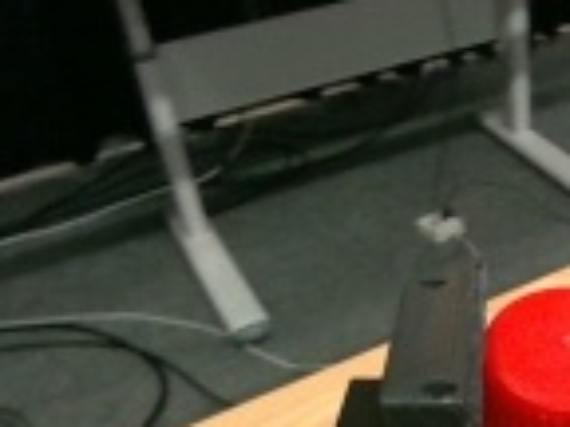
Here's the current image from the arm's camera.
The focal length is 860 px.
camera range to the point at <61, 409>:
1.5 metres
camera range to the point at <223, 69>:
1.7 metres
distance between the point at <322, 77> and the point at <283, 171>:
0.3 metres
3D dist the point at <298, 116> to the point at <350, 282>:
0.8 metres
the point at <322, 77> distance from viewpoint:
1.8 metres
